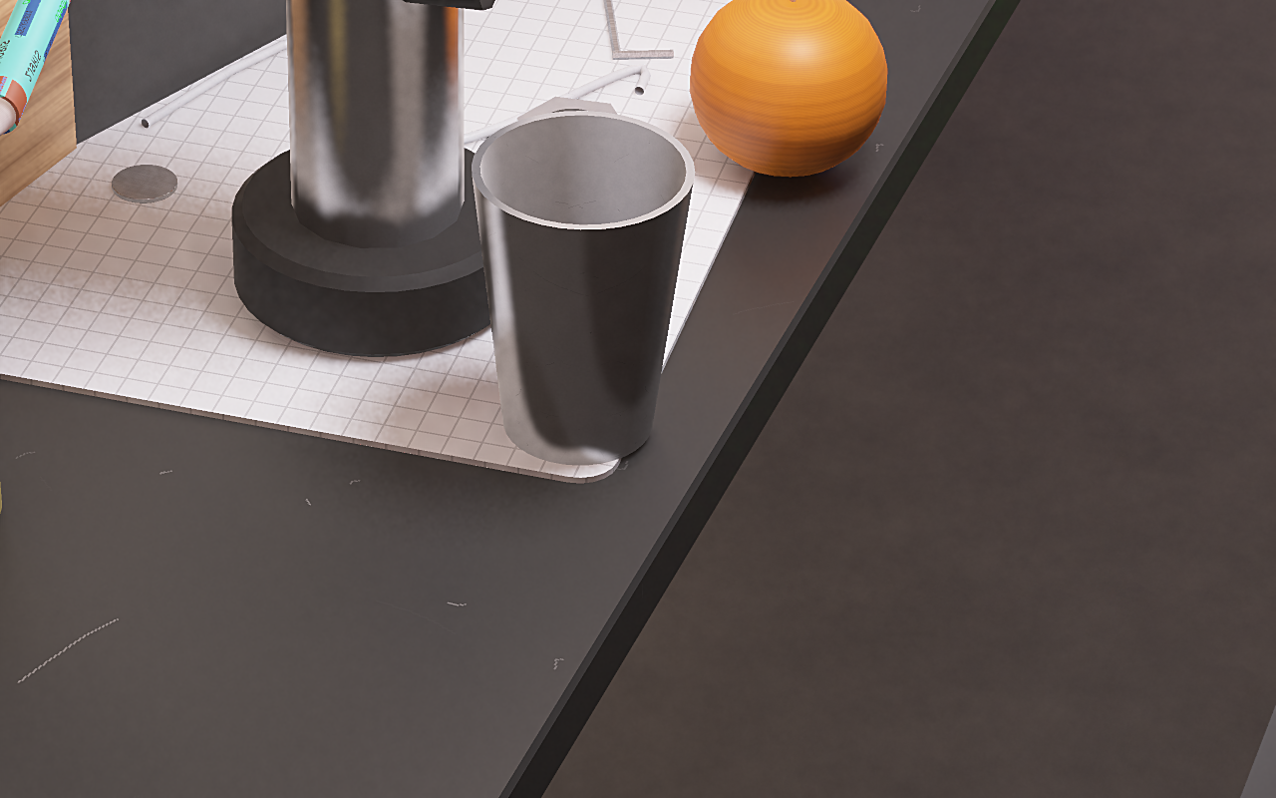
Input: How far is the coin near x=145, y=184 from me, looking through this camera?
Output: ~1.56 m.
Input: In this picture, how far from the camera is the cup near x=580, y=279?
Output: ~1.37 m.
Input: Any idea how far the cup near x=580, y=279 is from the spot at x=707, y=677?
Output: ~1.28 m.
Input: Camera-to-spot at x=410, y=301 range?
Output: ~1.46 m.
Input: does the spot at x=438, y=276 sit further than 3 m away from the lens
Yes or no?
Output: No.
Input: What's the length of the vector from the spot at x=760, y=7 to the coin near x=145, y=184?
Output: ~0.25 m.
